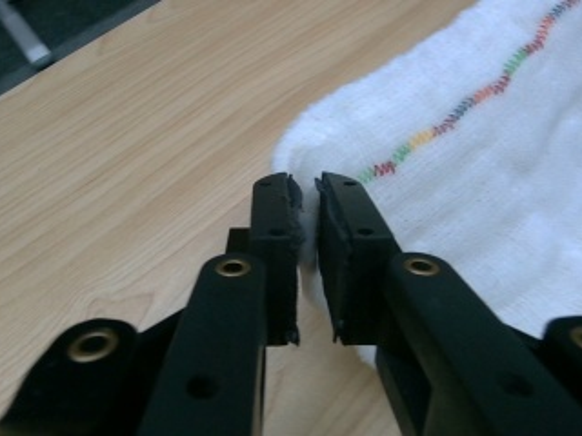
Question: What's the range from the camera to the spot at (571, 20) in cm?
Answer: 16.6

Question: Estimate how far from the lens the cloth at pixel (530, 155) is. (Unit: cm)
Answer: 15.4

Question: Which of the spot at (453, 175) or the spot at (151, 120) is the shorter distance from the camera?
Answer: spot at (453, 175)

Question: I'm trying to tell which is farther from the camera, the spot at (250, 302) or the spot at (462, 275).
Answer: spot at (462, 275)

Question: So how far away from us is the spot at (39, 57) in this picture in cm?
Answer: 129.5

Question: Can you measure the spot at (553, 237) to the cloth at pixel (530, 155) in cm?
Answer: 3.3

Question: How far from the camera would you say the spot at (553, 237) is in cm?
Answer: 15.5

